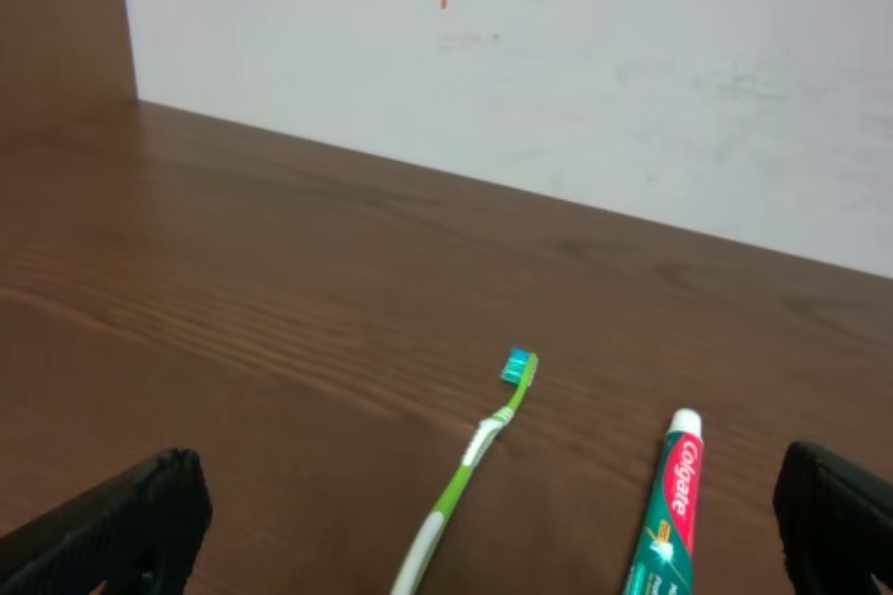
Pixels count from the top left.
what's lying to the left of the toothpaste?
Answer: a toothbrush is lying to the left of it.
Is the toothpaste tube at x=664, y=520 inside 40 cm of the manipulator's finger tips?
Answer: Yep.
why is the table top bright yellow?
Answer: it's not yellow, it's dark brown
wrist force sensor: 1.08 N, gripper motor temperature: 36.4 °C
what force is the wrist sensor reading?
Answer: the wrist force sensor reads 1.08 N.
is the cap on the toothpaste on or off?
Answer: it's on
